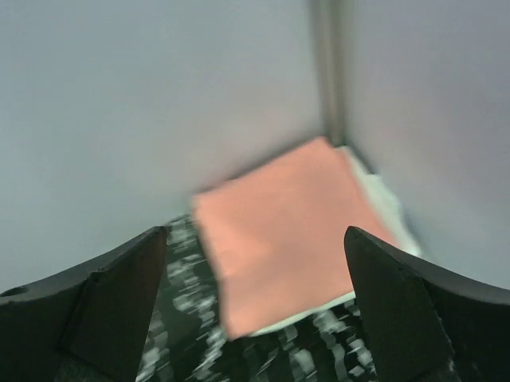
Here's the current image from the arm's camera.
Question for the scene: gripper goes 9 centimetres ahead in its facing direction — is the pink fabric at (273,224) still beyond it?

yes

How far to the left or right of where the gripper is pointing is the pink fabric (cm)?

right: 2.4 centimetres

